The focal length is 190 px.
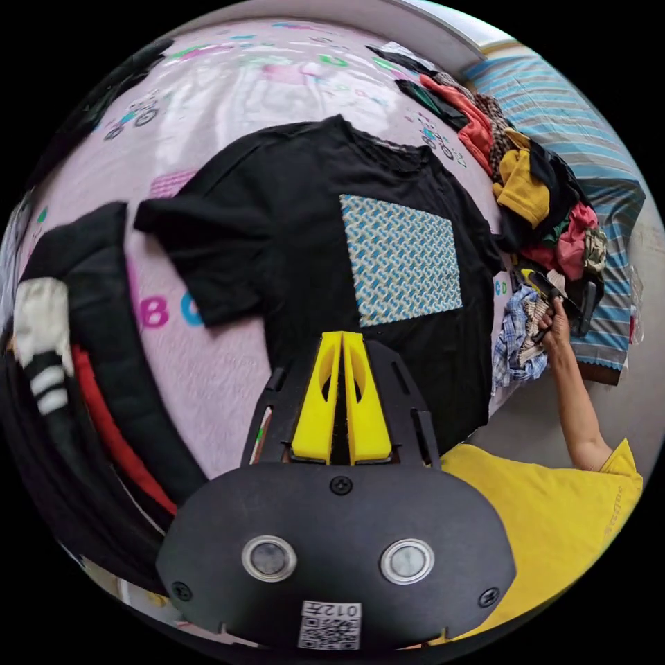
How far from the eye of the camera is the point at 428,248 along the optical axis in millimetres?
355

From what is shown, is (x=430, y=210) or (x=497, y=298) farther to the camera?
(x=497, y=298)

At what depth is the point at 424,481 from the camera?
0.05 meters

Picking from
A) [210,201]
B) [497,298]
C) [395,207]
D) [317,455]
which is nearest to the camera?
[317,455]

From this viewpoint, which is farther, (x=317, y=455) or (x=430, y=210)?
(x=430, y=210)

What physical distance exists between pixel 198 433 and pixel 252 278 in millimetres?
246

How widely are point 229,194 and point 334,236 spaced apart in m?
0.17

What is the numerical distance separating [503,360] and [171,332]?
2.921ft

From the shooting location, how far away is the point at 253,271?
23.3 cm

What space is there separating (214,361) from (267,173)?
0.930 feet

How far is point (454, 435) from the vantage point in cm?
47.5

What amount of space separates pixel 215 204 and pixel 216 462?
39.3 cm

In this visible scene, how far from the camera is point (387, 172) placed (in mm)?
298

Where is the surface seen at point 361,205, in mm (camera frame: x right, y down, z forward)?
(45, -228, 285)

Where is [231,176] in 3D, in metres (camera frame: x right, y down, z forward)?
(-0.148, -0.233, 0.195)

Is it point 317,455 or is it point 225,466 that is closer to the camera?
point 317,455

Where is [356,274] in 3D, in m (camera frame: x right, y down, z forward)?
(0.034, -0.101, 0.297)

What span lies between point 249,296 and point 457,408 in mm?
566

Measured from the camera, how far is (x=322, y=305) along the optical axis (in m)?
0.28

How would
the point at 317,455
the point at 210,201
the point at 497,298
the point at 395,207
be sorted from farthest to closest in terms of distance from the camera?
the point at 497,298 → the point at 395,207 → the point at 210,201 → the point at 317,455

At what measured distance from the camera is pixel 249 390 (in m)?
0.25

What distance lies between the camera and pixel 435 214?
35.7cm

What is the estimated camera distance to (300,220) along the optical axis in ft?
0.82
